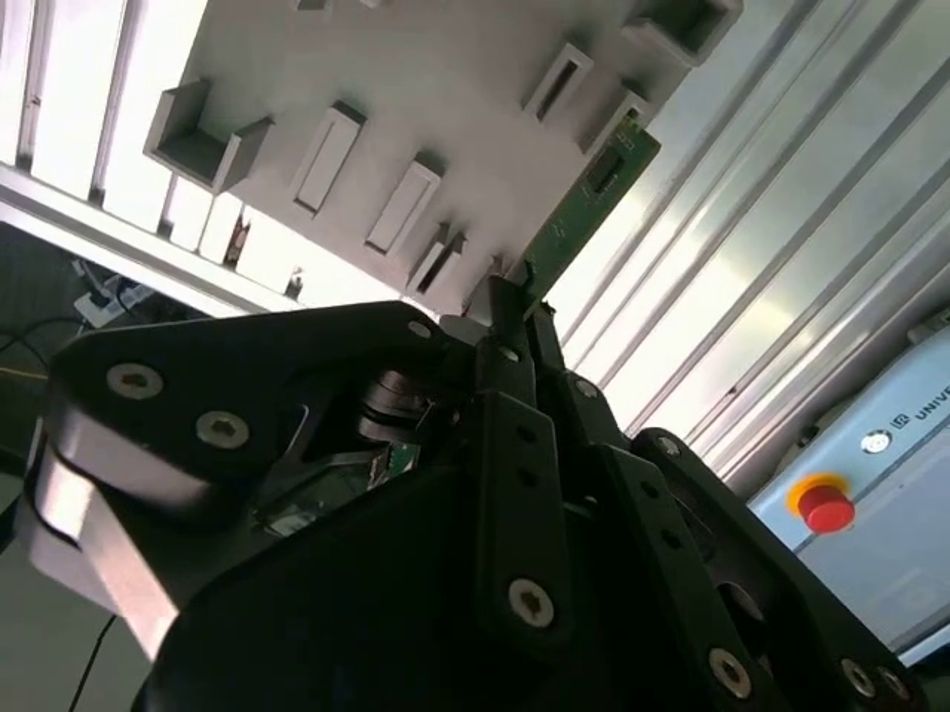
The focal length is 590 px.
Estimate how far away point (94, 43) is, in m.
0.29
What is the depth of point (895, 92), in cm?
28.9
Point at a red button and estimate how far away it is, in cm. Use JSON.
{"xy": [826, 511], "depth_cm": 35.5}
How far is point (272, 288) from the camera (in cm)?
35.7
